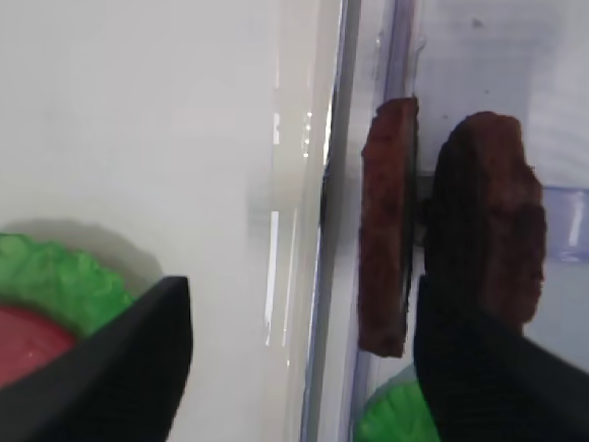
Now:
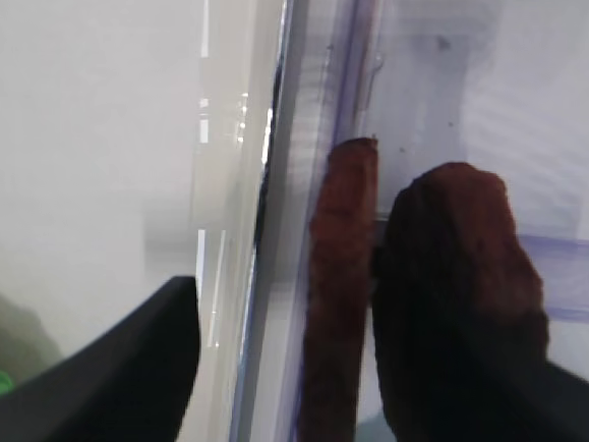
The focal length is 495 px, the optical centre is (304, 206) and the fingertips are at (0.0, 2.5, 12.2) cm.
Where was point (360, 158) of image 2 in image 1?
[400, 104]
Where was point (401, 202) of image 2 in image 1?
[442, 155]
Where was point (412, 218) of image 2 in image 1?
[449, 162]
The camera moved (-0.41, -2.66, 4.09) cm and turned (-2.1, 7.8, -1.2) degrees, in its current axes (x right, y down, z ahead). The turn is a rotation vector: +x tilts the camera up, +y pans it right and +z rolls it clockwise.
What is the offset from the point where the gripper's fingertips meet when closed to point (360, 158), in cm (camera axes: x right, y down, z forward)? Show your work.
Same point in image 1: (400, 104)
Lens distortion: small
With the camera's turn undone = (400, 104) rotated by (2.1, -7.8, 1.2) degrees = (334, 88)
Disparity in y = 88 - 158 = -70 px
Pixels from centre = 88 - 206 = -118 px
Depth = (focal length · move down - pixels from centre · move ahead) / disparity = (495 · (-2.66) - (-118) · 4.09) / (-70) = (-1316.7 - (-482.62)) / (-70) = -834.08 / (-70) = 11.9 cm
Right of the camera = (x - centre x) · depth / focal length = (360 - 304) · 11.9 / 495 = 1.3 cm
Down from the camera = (y - centre y) · depth / focal length = (158 - 206) · 11.9 / 495 = -1.2 cm
Offset = (right, down, depth) - fingertips = (1.3, -1.2, 11.9) - (0.0, 2.5, 12.2) = (1.3, -3.7, -0.3) cm
Between the fingers? no
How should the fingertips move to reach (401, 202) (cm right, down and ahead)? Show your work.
Same point in image 1: (442, 155)
Lens distortion: small
With the camera's turn undone = (442, 155) rotated by (2.1, -7.8, 1.2) degrees = (373, 140)
Disparity in y = 140 - 202 = -62 px
Pixels from centre = 140 - 206 = -66 px
Depth = (focal length · move down - pixels from centre · move ahead) / disparity = (495 · (-2.66) - (-66) · 4.09) / (-62) = (-1316.7 - (-269.94)) / (-62) = -1046.76 / (-62) = 16.9 cm
Right of the camera = (x - centre x) · depth / focal length = (401 - 304) · 16.9 / 495 = 3.3 cm
Down from the camera = (y - centre y) · depth / focal length = (202 - 206) · 16.9 / 495 = -0.1 cm
Offset = (right, down, depth) - fingertips = (3.3, -0.1, 16.9) - (0.0, 2.5, 12.2) = (3.3, -2.6, 4.7) cm
Between the fingers? no
